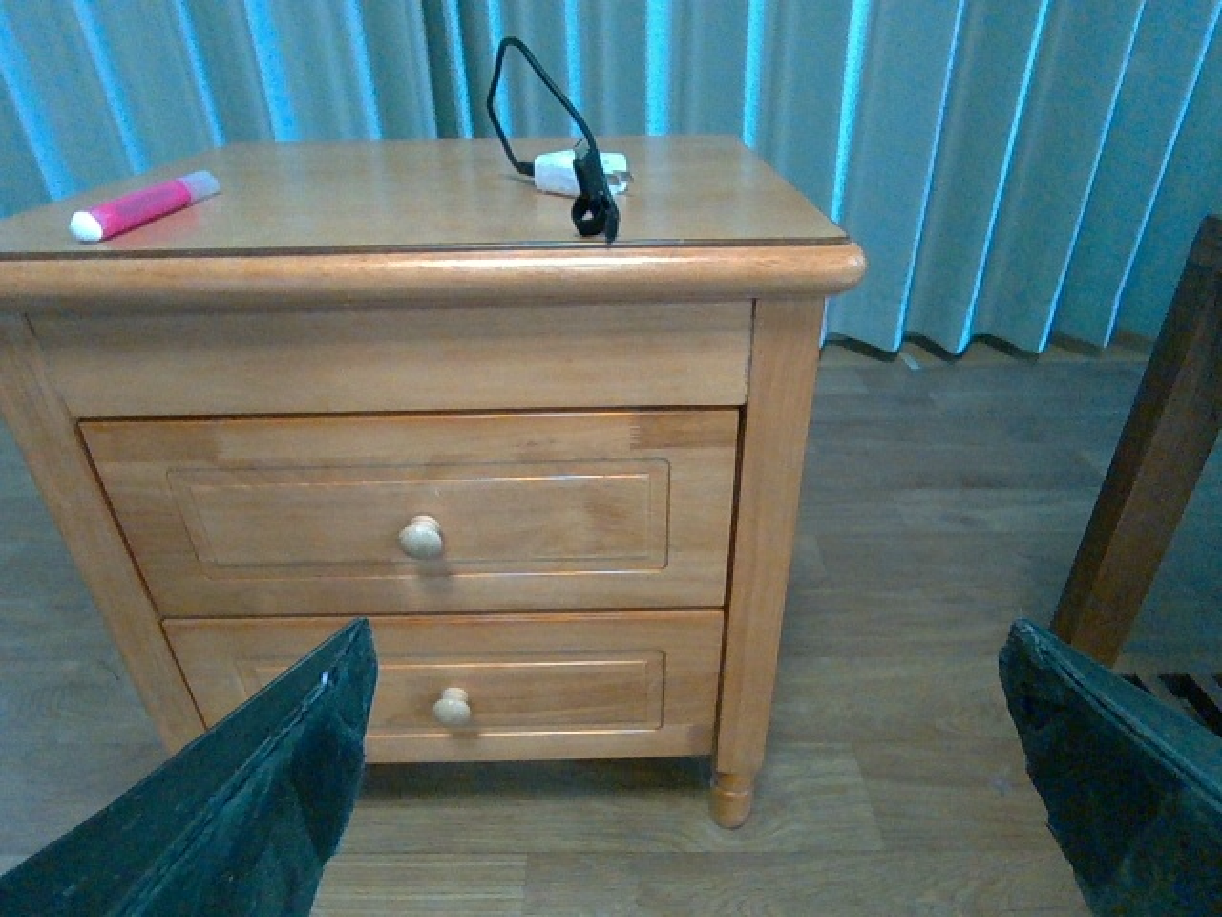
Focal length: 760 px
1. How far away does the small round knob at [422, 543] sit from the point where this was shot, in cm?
~44.0 centimeters
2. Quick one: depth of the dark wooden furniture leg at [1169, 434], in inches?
~22.0 inches
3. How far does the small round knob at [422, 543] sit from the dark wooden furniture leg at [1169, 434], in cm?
~54.0 centimeters
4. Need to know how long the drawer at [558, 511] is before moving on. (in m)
~0.364 meters
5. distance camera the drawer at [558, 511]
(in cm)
~45.2 centimeters
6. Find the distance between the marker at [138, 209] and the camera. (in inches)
~16.0 inches
